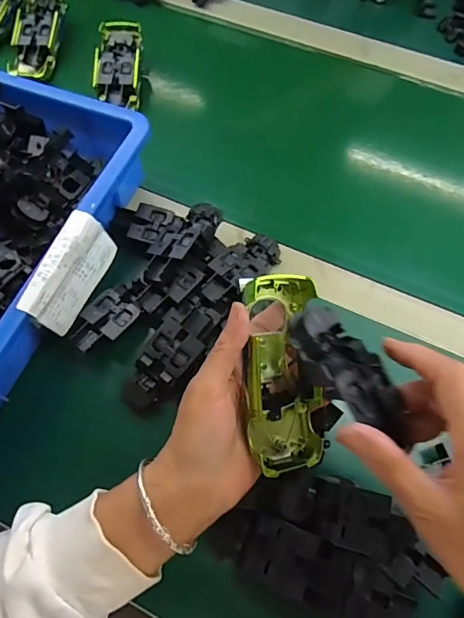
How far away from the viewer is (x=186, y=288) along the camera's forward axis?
1.359ft

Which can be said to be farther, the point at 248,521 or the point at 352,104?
the point at 352,104

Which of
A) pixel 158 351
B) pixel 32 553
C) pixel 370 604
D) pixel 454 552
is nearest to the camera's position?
pixel 454 552

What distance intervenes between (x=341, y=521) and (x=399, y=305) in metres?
0.209

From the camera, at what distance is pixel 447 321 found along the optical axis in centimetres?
42.3

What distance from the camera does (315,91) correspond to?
85.0cm

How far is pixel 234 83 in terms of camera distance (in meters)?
0.796

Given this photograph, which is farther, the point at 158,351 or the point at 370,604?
the point at 158,351

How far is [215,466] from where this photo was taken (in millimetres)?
276

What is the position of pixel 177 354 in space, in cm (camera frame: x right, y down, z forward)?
(-4.8, 4.0, 39.0)

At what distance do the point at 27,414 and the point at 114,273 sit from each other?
16.2cm

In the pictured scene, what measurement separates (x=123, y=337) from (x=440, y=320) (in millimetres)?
304

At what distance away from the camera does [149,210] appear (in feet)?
1.502

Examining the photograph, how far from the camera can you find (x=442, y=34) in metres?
0.607

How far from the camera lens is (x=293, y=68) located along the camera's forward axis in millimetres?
790

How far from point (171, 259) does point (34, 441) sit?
21.0 centimetres

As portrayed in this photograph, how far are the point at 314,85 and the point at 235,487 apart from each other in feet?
2.570

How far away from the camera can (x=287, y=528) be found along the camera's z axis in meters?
0.333

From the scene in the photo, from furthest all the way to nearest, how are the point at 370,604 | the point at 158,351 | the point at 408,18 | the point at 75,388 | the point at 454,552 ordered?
the point at 408,18
the point at 75,388
the point at 158,351
the point at 370,604
the point at 454,552

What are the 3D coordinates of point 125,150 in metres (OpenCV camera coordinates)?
(-0.100, -0.149, 0.418)

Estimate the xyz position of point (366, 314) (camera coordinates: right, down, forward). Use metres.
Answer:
(0.132, 0.006, 0.434)

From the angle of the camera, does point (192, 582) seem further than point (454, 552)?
Yes
